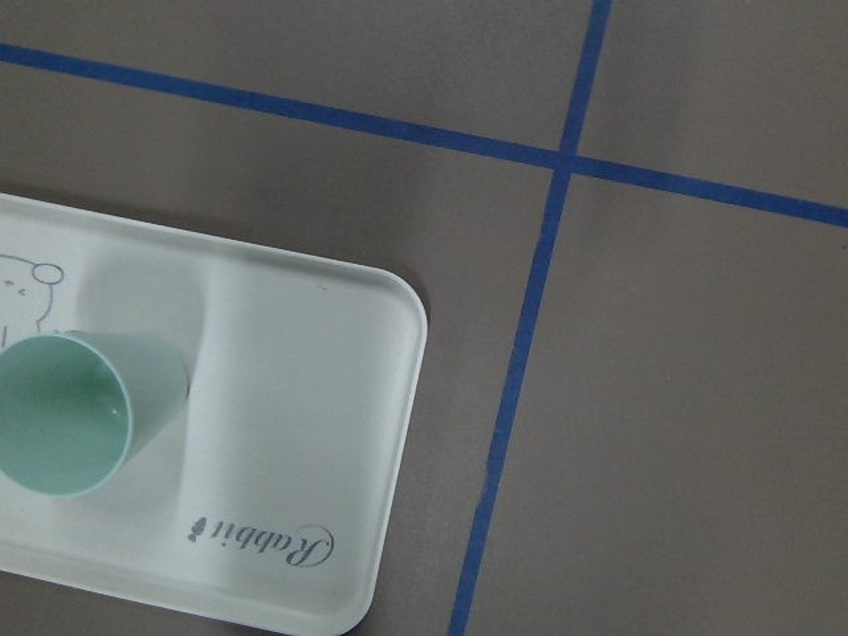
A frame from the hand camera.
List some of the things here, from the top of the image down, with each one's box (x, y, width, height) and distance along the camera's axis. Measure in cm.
- white tray: [0, 195, 427, 441], 34.1 cm
- light green cup: [0, 331, 188, 166], 31.3 cm

